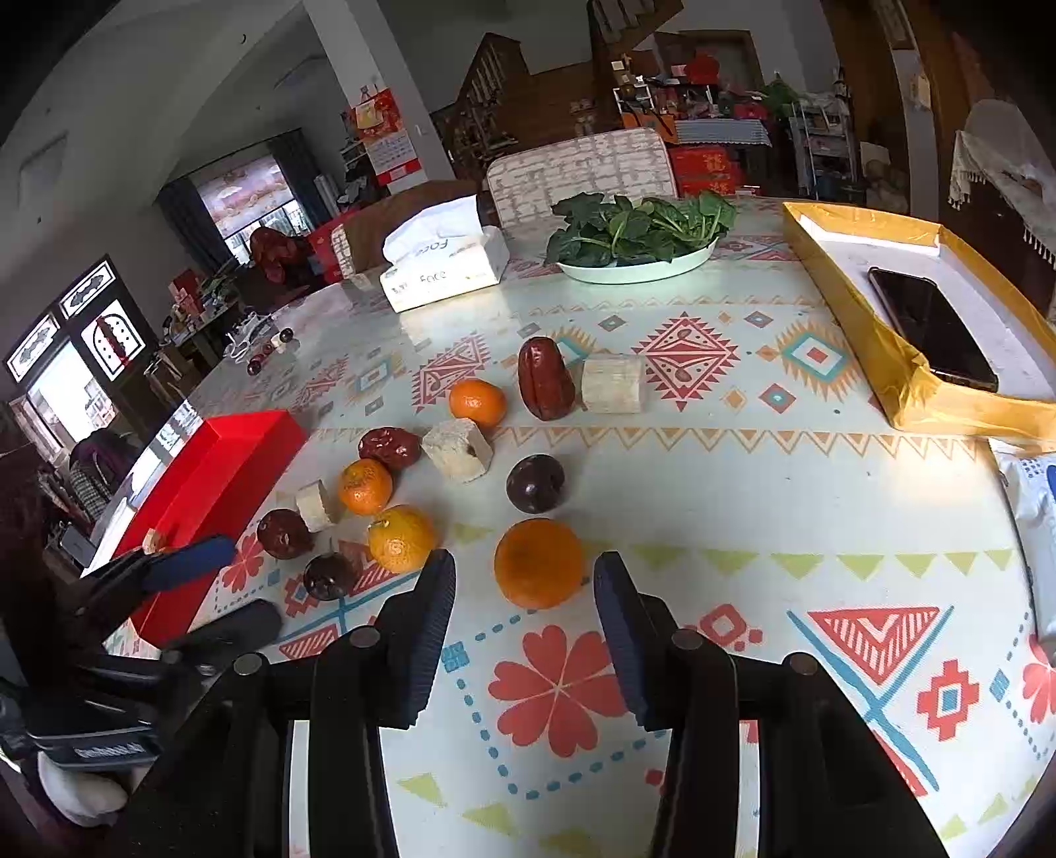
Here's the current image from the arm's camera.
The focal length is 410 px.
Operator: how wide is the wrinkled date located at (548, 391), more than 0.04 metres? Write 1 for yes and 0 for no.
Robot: 0
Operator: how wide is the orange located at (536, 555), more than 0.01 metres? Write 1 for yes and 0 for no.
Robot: 1
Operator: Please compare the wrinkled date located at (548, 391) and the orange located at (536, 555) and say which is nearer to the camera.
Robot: The orange, it seems.
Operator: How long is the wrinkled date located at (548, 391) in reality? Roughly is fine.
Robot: That's around 5 centimetres.
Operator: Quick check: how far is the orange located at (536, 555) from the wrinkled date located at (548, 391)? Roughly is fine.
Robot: 10 centimetres or so.
